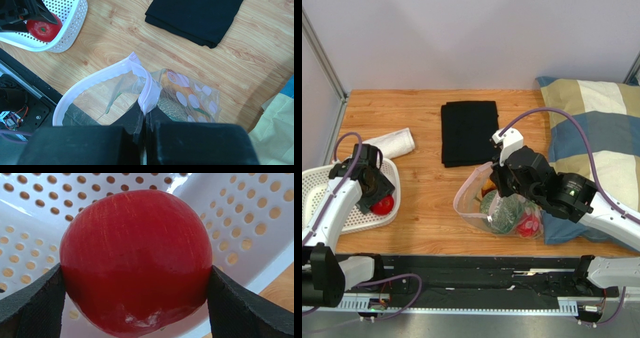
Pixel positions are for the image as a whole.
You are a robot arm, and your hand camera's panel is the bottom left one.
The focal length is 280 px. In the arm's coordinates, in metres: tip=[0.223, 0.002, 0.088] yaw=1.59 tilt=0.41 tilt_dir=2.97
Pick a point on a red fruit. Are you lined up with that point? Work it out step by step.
Red fruit: at (136, 262)
Going straight down, the gripper lands at: (138, 271)
Error right in the picture ~ -0.003 m
Error up in the picture ~ 0.021 m
Picture right, in the arm's axes = (cos(yaw), sin(yaw)) = (cos(1.59), sin(1.59)) = (-0.019, 1.000)
Picture up, in the arm's axes = (-sin(yaw), cos(yaw)) = (-1.000, -0.019)
Move = error right * picture right + error up * picture up = -0.003 * (-0.019, 1.000) + 0.021 * (-1.000, -0.019) = (-0.021, -0.003) m
Target = tip + move = (0.223, 0.002) + (-0.021, -0.003) = (0.202, -0.001) m
Distance to move = sqrt((-0.021)**2 + (-0.003)**2) = 0.021 m
Lined up (within 0.02 m)? 0.021 >= 0.02, so no
